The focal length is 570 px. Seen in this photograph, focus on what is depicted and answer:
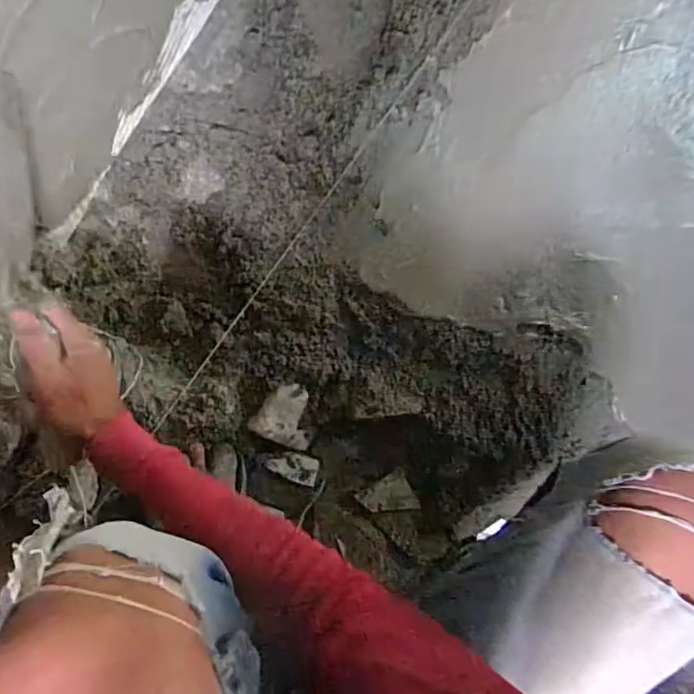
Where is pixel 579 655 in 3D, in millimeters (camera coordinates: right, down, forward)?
(160, 215, 389)

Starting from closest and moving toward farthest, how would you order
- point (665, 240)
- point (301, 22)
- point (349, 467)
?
point (301, 22), point (349, 467), point (665, 240)

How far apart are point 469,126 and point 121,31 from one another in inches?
13.55

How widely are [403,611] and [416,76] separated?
0.515 metres

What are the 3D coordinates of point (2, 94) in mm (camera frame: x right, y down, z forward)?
(-243, -176, 400)

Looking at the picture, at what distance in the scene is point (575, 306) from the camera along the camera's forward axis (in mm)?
666

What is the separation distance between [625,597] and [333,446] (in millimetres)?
354

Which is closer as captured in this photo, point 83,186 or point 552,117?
point 83,186

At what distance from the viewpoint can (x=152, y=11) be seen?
1.709 feet

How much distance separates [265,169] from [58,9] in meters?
0.218

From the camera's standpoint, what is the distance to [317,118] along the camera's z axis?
23.52 inches

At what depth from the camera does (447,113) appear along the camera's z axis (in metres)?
0.634

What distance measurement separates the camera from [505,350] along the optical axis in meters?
0.646

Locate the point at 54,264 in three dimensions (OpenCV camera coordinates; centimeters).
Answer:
(-30.8, -8.6, 58.1)

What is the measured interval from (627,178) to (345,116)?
1.131ft

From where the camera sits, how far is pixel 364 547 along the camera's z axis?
2.280ft

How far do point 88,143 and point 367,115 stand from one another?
0.274 metres

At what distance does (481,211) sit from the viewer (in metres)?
0.641

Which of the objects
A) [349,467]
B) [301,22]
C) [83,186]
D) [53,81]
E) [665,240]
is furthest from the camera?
[665,240]

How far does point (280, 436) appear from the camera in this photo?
631 millimetres

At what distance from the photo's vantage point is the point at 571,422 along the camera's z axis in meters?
0.659

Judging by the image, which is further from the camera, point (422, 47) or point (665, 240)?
point (665, 240)

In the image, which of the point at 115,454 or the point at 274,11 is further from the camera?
the point at 274,11
